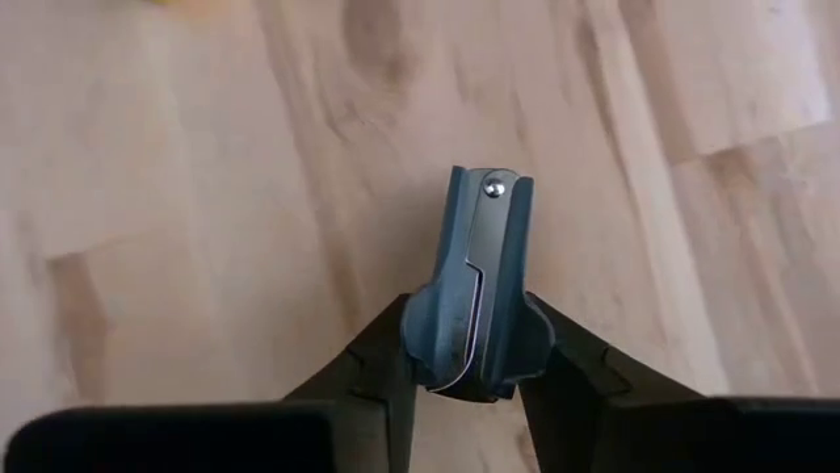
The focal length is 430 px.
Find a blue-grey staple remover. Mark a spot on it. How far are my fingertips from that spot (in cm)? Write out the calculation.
Where the fingertips would meet: at (469, 310), depth ~ 10.9 cm
Blue-grey staple remover: at (475, 276), depth ~ 9.0 cm
Forward = object depth - fingertip depth = 9.0 - 10.9 = -1.9 cm
Right of the fingertips ~ -0.1 cm
Down from the fingertips ~ -1.0 cm
Straight-line distance = sqrt(forward**2 + right**2 + down**2) = sqrt((-1.9)**2 + (-0.1)**2 + (-1.0)**2) = 2.1 cm
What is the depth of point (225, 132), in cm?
12.2
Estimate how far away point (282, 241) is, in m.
0.120
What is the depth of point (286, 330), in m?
0.119
